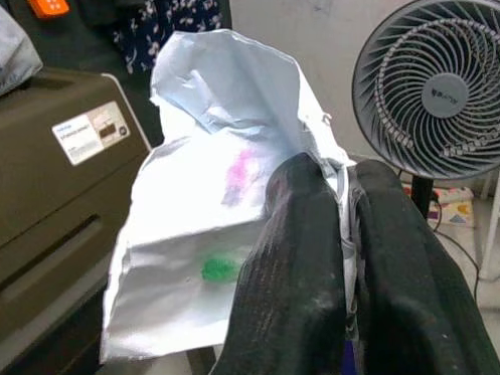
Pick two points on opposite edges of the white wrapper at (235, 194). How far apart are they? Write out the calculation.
True size ≈ 8.0 cm
Endpoints: (202, 346), (269, 47)
Size in pixels = √((269 - 202)² + (346 - 47)²) = 306 px
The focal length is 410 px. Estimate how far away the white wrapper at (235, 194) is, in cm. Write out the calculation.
Depth = focal length × true size / size in pixels = 410 × 8.0 / 306 = 10.7 cm
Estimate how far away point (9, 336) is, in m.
0.420
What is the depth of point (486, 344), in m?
0.059
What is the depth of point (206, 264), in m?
0.106
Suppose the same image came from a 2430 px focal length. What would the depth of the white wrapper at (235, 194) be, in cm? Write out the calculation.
Depth = focal length × true size / size in pixels = 2430 × 8.0 / 306 = 63.5 cm
